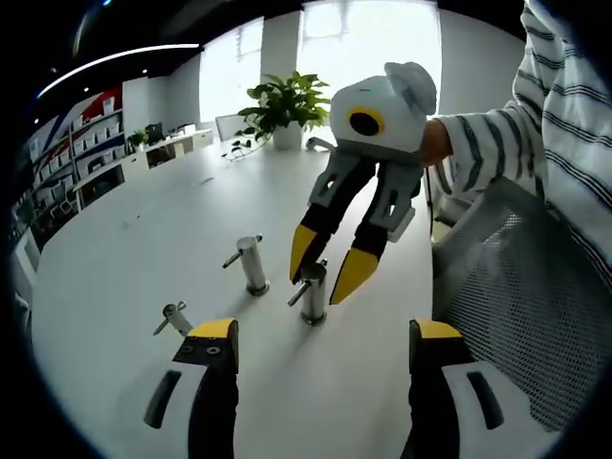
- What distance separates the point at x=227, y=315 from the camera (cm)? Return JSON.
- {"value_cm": 18.1}
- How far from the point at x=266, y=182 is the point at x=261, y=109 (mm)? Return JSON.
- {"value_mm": 430}
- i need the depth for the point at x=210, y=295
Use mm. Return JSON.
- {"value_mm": 199}
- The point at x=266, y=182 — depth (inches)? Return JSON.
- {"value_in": 18.9}
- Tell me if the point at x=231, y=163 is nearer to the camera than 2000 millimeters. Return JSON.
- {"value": true}
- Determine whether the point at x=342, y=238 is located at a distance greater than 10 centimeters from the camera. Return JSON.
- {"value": true}
